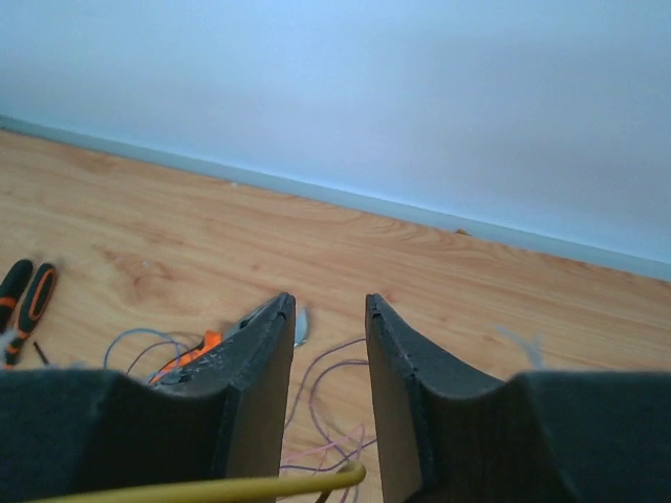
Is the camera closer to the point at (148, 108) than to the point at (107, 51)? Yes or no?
No.
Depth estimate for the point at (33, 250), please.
Around 51.7 centimetres.
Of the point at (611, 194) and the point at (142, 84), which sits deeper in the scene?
The point at (142, 84).
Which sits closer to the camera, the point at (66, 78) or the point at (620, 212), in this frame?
The point at (620, 212).
